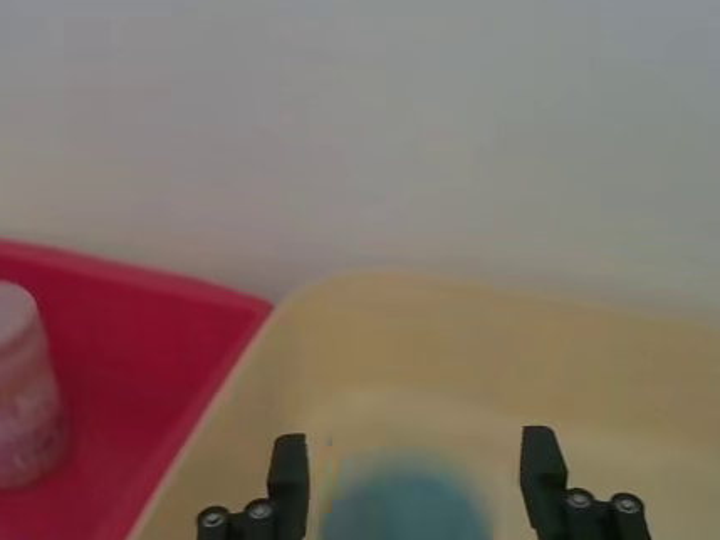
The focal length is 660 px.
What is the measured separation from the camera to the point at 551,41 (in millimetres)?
310

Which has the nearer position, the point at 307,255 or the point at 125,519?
the point at 125,519

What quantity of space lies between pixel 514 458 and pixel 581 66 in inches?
7.65

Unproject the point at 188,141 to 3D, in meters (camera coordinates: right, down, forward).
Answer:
(-0.100, -0.075, 0.395)

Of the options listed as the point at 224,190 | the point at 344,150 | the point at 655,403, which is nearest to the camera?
the point at 655,403

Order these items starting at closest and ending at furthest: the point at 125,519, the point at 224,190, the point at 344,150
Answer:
the point at 125,519, the point at 344,150, the point at 224,190

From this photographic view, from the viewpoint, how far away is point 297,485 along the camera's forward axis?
0.506 feet

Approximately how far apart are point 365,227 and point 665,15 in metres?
0.19

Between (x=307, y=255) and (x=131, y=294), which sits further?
(x=307, y=255)

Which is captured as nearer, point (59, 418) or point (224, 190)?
point (59, 418)

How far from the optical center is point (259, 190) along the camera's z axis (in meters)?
0.40

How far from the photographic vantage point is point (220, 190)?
407mm

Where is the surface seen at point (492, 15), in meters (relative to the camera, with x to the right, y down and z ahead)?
(0.062, -0.119, 0.312)

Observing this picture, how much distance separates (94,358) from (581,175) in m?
0.27

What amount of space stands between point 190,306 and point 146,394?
0.211ft

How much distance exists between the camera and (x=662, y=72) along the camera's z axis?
11.90 inches

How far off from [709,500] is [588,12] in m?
0.24

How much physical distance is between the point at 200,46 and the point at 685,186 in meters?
0.26

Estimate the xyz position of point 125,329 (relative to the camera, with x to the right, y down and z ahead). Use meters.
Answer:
(-0.116, 0.030, 0.329)

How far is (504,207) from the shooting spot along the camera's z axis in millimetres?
362

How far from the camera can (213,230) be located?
42.2cm

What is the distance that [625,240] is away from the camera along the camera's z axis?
0.35m

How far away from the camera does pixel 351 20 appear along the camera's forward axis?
0.33 m
